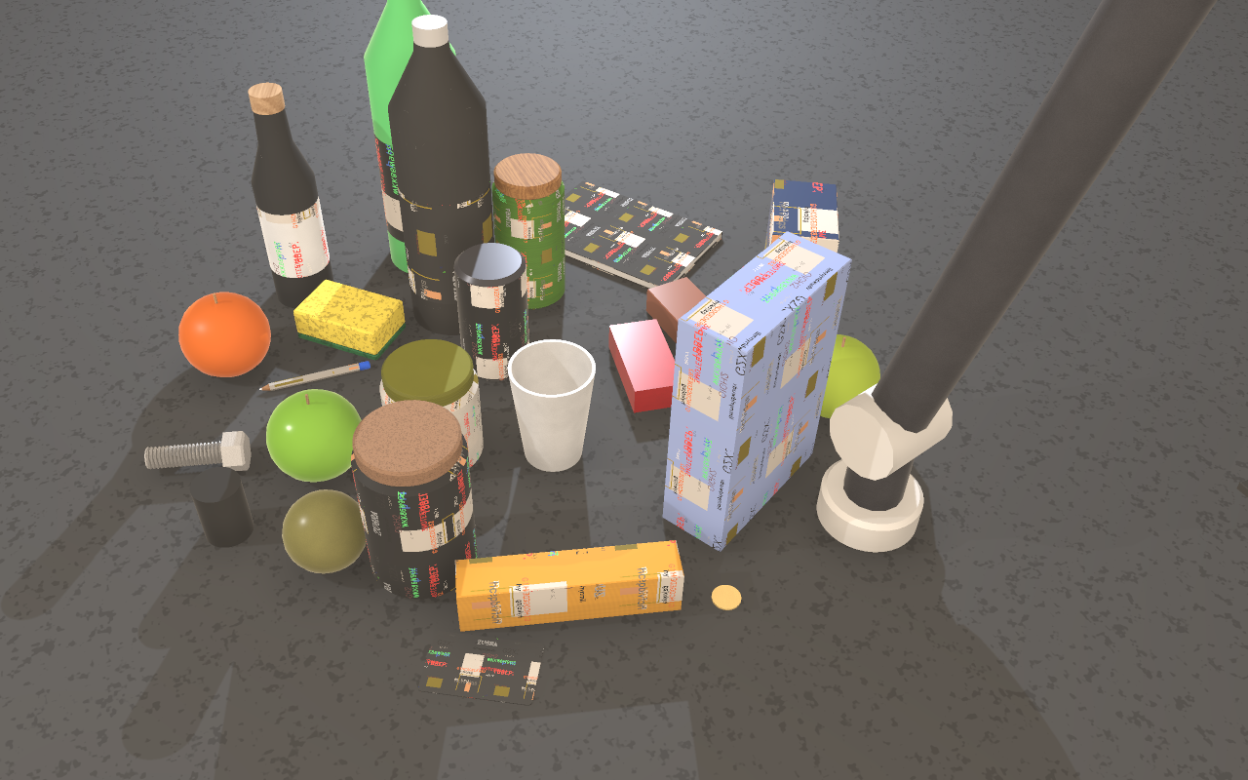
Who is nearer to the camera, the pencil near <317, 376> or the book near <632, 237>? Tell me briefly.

the pencil

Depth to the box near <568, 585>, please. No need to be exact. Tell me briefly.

The box near <568, 585> sits about 33 in away.

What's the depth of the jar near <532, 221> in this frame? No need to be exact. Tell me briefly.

Roughly 42 in from the viewpoint.

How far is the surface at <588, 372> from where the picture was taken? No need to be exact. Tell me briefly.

Depth: 38 in.

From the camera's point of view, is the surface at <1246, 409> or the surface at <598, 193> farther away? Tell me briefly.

It's the surface at <598, 193>.

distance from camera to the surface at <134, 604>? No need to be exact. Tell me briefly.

Around 34 in.

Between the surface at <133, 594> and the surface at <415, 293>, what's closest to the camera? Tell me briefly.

The surface at <133, 594> is nearer the lens.

